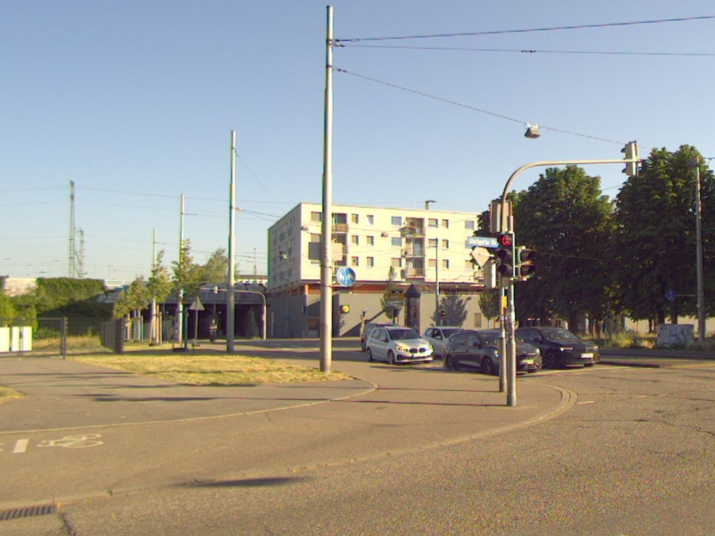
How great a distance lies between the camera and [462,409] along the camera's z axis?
12.1m

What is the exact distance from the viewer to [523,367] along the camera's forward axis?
74.1 ft

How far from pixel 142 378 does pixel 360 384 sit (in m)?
5.74

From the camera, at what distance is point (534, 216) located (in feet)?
175

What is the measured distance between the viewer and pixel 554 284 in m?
53.7

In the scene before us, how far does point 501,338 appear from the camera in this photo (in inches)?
531

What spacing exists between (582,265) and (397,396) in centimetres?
4294

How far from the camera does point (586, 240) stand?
173 feet

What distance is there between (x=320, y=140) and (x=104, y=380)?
8633mm

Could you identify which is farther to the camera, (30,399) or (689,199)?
(689,199)

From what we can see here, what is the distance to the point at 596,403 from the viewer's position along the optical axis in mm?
12529

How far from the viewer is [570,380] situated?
17.0 m

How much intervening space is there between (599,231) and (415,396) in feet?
142

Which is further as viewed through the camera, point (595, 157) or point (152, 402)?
point (595, 157)

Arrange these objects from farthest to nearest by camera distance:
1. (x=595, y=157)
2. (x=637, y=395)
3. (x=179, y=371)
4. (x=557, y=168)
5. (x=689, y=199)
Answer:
1. (x=557, y=168)
2. (x=689, y=199)
3. (x=179, y=371)
4. (x=595, y=157)
5. (x=637, y=395)

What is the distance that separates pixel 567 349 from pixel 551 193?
116 ft

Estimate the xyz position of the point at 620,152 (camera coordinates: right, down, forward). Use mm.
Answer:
(6918, -2957, 18053)

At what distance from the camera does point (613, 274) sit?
49.7 m

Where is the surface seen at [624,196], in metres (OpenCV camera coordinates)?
(18.39, -4.78, 47.26)

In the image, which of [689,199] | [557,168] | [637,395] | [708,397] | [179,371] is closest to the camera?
[708,397]

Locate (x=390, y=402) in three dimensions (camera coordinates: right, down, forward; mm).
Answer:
(626, 2355, 13033)

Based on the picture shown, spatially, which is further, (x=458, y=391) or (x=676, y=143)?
(x=676, y=143)

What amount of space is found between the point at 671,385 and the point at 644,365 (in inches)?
229
